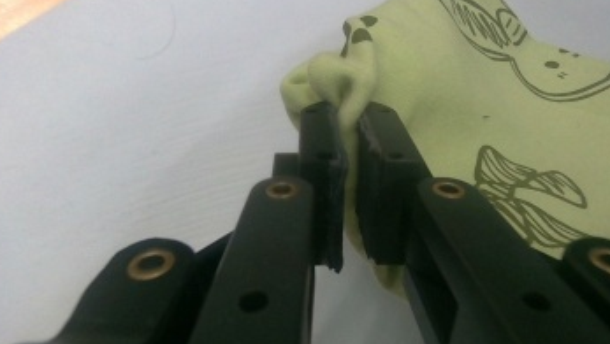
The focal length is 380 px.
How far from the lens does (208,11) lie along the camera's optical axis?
22.0cm

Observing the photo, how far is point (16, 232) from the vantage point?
16.0 cm

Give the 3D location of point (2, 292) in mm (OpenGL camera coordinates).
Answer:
(-115, -46, -149)

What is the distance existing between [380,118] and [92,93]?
155 millimetres

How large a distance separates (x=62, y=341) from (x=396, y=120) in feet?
0.29

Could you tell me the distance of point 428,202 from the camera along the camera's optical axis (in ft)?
0.25

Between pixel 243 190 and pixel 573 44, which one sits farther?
pixel 573 44

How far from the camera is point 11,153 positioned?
0.578 ft

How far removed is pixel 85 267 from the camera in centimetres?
15.4

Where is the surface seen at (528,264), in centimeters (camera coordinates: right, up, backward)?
(3.6, -1.5, -5.9)

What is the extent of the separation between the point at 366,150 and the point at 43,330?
0.14m

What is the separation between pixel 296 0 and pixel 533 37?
0.460 ft

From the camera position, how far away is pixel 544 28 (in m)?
0.22

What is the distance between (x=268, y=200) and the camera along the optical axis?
7.9 cm

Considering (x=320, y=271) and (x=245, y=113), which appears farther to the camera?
(x=245, y=113)

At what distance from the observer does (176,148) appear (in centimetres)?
17.9

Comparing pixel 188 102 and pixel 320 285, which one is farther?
pixel 188 102
